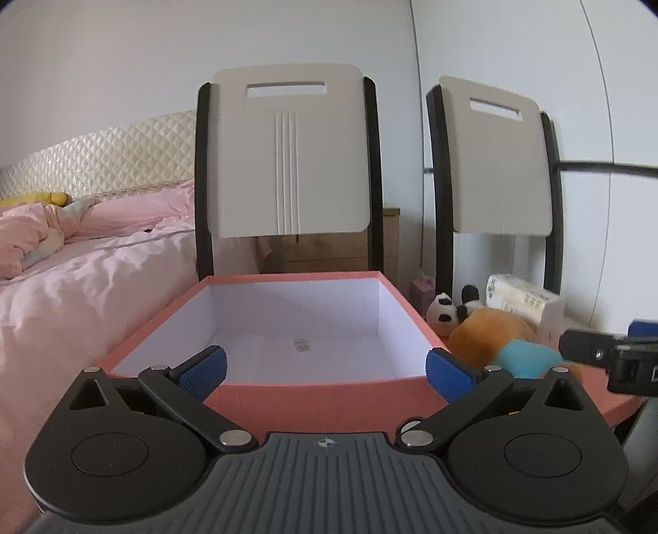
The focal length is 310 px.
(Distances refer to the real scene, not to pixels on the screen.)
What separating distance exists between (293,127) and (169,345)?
41.3 centimetres

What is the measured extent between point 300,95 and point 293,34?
1.09 meters

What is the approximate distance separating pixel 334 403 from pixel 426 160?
141.8 cm

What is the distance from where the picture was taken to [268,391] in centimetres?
20.6

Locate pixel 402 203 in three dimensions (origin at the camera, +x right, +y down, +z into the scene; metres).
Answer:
(0.373, -0.354, 1.442)

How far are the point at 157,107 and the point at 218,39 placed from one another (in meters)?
0.45

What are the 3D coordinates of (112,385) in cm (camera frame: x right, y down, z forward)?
(-6.5, 3.3, 7.3)

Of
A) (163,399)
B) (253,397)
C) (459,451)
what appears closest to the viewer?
(459,451)

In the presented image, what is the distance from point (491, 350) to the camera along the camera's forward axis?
28.7cm

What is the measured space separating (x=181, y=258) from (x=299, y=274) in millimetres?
211

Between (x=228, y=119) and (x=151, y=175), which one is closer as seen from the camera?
(x=228, y=119)

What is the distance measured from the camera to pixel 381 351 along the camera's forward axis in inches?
18.70

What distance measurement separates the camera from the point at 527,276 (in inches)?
29.08

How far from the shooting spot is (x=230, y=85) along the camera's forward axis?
0.48 m

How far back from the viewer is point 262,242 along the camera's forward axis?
1202mm

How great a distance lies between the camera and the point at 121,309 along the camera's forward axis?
11.39 inches

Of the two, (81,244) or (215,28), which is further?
(215,28)

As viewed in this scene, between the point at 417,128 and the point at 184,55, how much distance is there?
123.0 cm

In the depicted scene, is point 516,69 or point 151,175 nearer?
point 516,69

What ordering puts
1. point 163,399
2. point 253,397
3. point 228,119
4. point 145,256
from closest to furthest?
point 163,399
point 253,397
point 145,256
point 228,119

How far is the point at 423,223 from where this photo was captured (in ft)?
4.83

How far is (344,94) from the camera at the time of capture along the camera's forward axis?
50.5cm

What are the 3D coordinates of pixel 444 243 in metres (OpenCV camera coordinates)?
(0.223, -0.062, 0.552)
